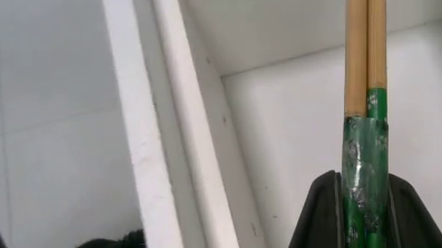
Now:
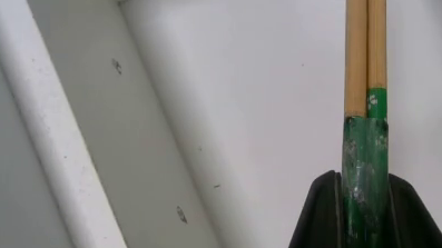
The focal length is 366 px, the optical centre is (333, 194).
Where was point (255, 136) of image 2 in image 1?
[309, 181]
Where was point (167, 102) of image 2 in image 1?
[246, 150]
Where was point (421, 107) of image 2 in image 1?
[441, 172]
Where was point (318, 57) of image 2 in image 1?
hidden
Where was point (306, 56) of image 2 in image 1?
hidden
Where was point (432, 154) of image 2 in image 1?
out of view
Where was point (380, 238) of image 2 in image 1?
on the gripper
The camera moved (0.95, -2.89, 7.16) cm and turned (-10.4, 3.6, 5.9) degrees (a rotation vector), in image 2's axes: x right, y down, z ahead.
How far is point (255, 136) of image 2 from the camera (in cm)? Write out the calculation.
In image 1: (309, 181)
Lens distortion: small
Without the rotation = (309, 181) rotated by (10.4, -3.6, -5.9) degrees = (280, 117)
Parallax in x = 280 - 255 = 25 px
Pixels from centre = 280 - 333 = -53 px
Depth = (focal length * move right - pixels from centre * move ahead) / parallax = (366 * 0.95 - (-53) * 7.16) / 25 = (347.7 - (-379.48)) / 25 = 727.18 / 25 = 29.1 cm
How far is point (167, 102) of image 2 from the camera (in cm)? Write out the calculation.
In image 1: (246, 150)
Lens distortion: small
Without the rotation = (246, 150) rotated by (10.4, -3.6, -5.9) degrees = (210, 90)
Parallax in x = 210 - 167 = 43 px
Pixels from centre = 210 - 333 = -123 px
Depth = (focal length * move right - pixels from centre * move ahead) / parallax = (366 * 0.95 - (-123) * 7.16) / 43 = (347.7 - (-880.68)) / 43 = 1228.38 / 43 = 28.6 cm
